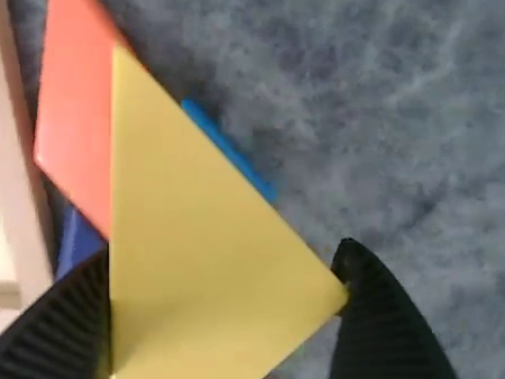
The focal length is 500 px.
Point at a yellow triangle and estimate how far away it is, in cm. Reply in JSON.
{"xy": [189, 239], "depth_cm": 10.6}
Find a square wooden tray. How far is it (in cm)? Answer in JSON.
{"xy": [7, 127], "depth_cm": 12.0}
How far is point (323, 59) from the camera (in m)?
0.121
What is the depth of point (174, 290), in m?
0.108
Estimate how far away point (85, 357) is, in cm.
8.8
